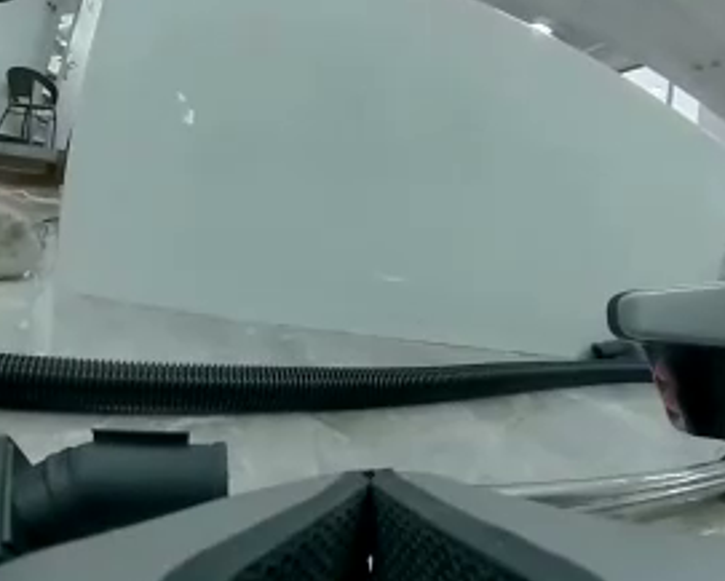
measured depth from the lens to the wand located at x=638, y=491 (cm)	26.3
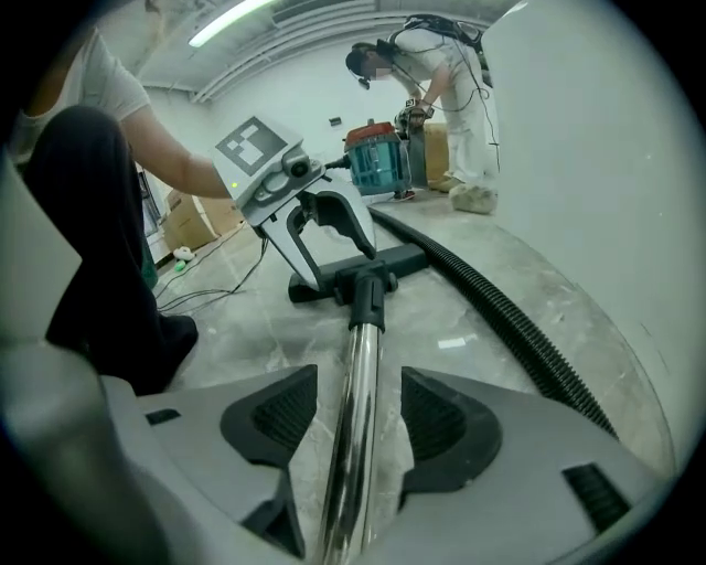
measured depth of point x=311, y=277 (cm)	16.6
